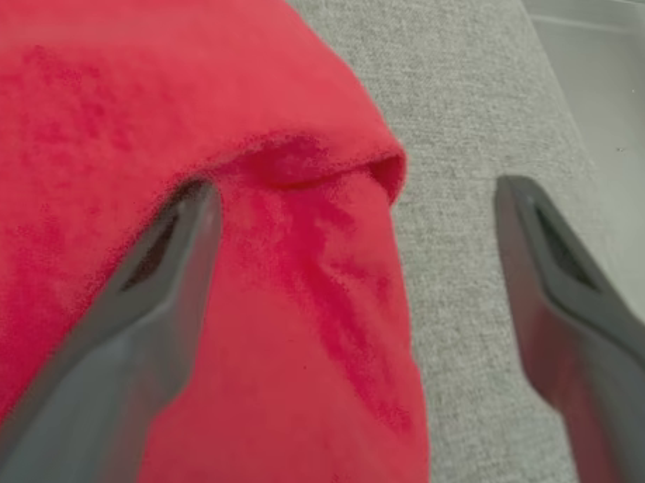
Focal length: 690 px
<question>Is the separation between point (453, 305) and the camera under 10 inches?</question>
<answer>Yes.</answer>
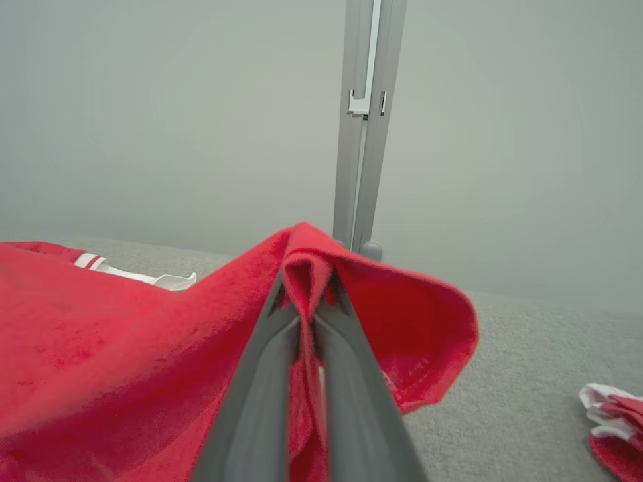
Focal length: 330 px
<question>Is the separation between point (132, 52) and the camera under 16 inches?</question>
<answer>No.</answer>
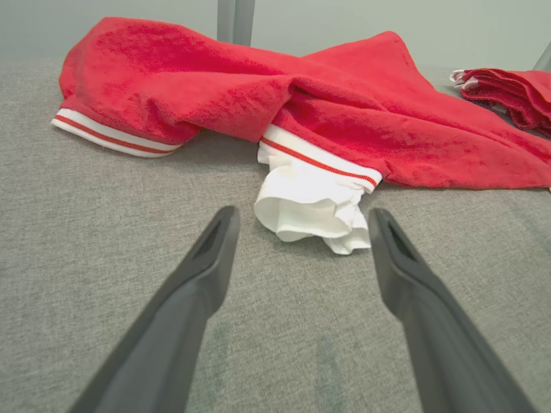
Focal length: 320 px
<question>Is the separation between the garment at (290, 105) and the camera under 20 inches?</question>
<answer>Yes.</answer>
